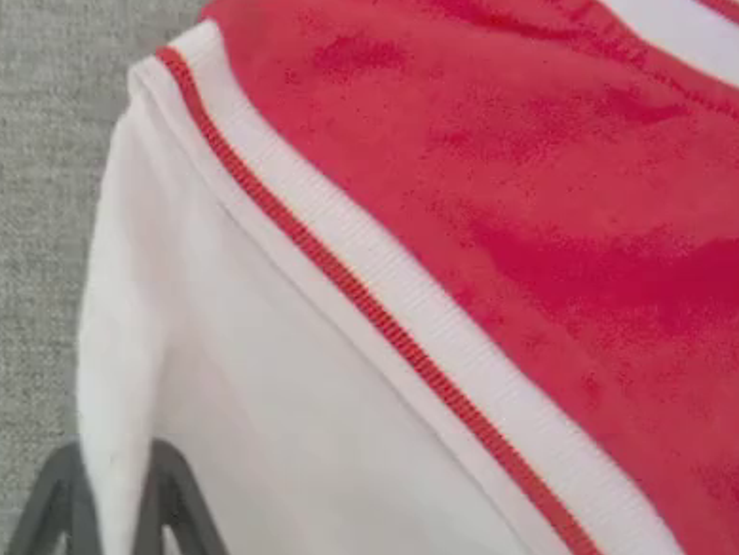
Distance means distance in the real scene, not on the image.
Point <363, 432> lies at a distance from point <12, 346> of about 5.5 cm.
Point <673, 510> lies at a distance from point <728, 268> of about 4.7 cm.
Point <432, 263> lies at a distance from point <468, 421> of about 2.6 cm.
Seen from the camera, point <363, 432> lies at a depth of 14.0 cm.
